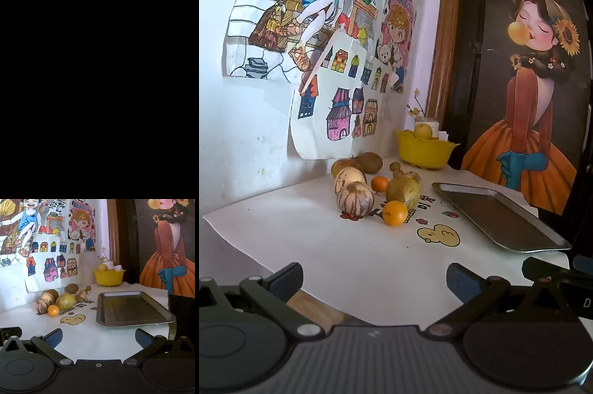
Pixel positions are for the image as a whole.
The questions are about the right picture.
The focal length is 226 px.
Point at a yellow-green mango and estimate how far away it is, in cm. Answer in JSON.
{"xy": [403, 190], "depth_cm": 32.3}
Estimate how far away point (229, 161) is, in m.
0.250
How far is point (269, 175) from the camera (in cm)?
32.6
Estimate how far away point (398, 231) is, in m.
0.291
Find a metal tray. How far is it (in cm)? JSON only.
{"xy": [500, 220], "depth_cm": 39.0}
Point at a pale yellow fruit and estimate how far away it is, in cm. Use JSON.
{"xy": [422, 131], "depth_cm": 60.9}
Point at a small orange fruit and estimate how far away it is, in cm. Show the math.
Location: (395, 213)
Edges: (384, 206), (405, 220)
Size in pixels = √((405 - 384)² + (220 - 206)²) = 25 px
Real size ≈ 3.3 cm
Distance from the camera = focal length · real size / size in pixels = 226 · 3.3 / 25 = 29.8 cm
